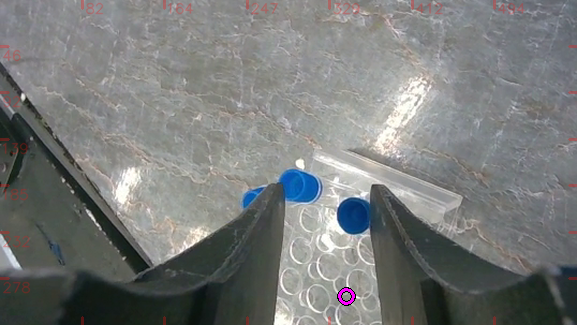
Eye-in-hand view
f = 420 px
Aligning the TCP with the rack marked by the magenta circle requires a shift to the right.
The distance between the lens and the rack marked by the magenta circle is 24.9 centimeters.
